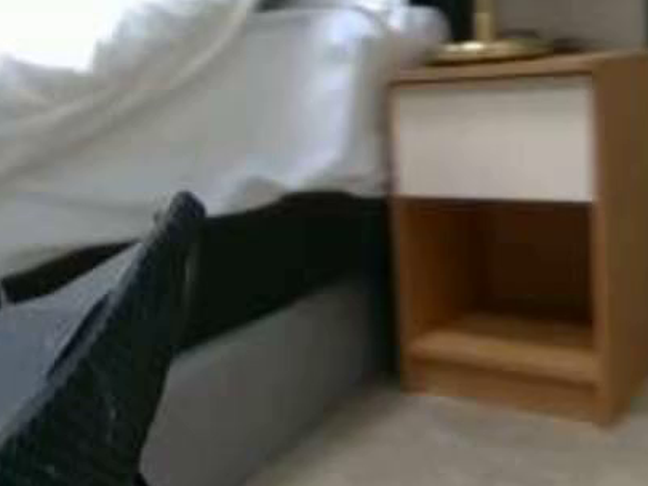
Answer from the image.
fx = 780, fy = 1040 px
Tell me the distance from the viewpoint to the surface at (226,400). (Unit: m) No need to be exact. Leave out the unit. 1.12
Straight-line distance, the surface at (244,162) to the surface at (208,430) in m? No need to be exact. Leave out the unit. 0.28
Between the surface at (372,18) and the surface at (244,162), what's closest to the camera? surface at (244,162)
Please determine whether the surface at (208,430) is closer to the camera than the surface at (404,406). yep
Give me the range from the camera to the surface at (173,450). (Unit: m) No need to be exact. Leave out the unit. 1.05
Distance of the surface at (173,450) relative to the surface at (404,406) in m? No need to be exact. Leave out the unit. 0.43
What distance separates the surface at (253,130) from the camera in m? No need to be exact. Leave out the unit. 1.11
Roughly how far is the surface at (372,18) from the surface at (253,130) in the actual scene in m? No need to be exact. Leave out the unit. 0.28
